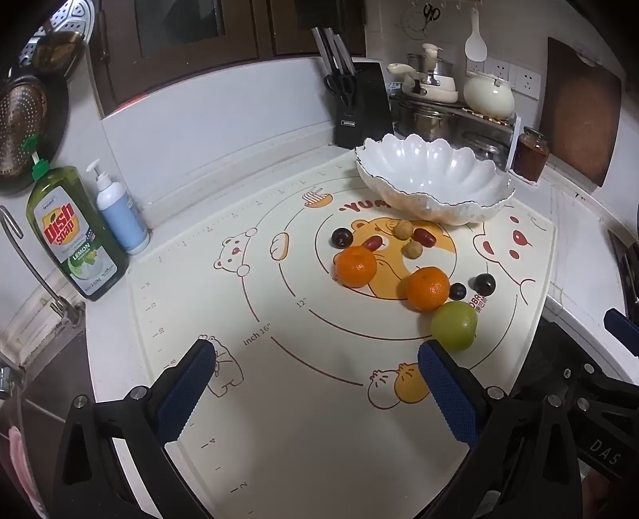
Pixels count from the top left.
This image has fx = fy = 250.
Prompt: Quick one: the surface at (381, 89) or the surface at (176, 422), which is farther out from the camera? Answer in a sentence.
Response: Measured from the camera, the farther of the surface at (176, 422) and the surface at (381, 89) is the surface at (381, 89).

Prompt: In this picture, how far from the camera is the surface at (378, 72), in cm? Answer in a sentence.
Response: The surface at (378, 72) is at a depth of 43.2 centimeters.

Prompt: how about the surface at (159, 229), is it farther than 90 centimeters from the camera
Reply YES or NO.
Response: NO

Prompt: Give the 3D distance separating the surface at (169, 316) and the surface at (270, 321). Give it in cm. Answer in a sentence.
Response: Taking depth into account, the surface at (169, 316) and the surface at (270, 321) are 13.7 centimeters apart.

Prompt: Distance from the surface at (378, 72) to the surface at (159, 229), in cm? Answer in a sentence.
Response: Between the surface at (159, 229) and the surface at (378, 72), the distance is 60.2 centimeters.

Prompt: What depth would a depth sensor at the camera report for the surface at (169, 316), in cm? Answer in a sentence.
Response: By my estimate, the surface at (169, 316) is 26.6 centimeters from the camera.

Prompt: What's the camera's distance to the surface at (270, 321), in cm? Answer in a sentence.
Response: The surface at (270, 321) has a depth from the camera of 25.5 centimeters.

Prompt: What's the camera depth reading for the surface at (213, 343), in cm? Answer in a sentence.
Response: The distance from the camera to the surface at (213, 343) comes out to 24.0 centimeters.

